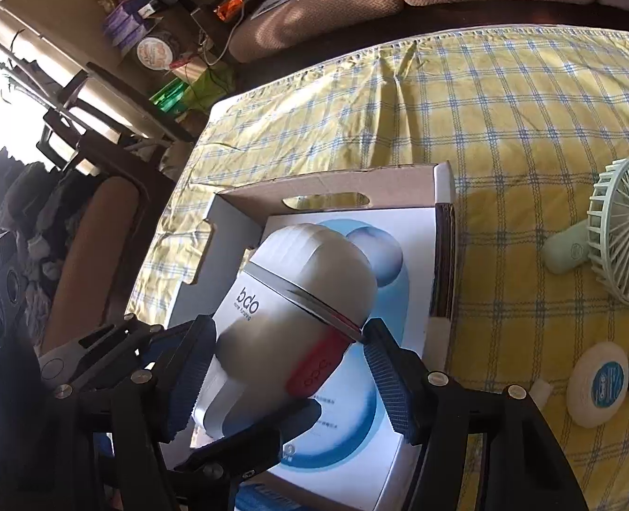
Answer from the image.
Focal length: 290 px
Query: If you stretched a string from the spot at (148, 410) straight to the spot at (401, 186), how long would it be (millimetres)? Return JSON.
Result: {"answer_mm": 160}
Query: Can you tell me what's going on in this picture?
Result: A black gripper is holding a white, rounded device marked "bdo" over an open box on a yellow plaid cloth, with a pale green fan and a round white container off to the right.
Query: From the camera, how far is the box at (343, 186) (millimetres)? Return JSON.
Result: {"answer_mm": 177}
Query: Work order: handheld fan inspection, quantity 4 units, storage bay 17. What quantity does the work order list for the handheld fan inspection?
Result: The work order lists a quantity of 4 units.
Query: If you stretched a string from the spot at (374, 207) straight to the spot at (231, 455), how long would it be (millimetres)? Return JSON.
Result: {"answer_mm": 163}
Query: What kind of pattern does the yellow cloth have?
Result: The yellow cloth has a plaid pattern with blue and white lines.
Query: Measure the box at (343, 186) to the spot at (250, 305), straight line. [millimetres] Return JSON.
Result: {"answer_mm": 97}
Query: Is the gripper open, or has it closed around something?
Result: Closed around a white object
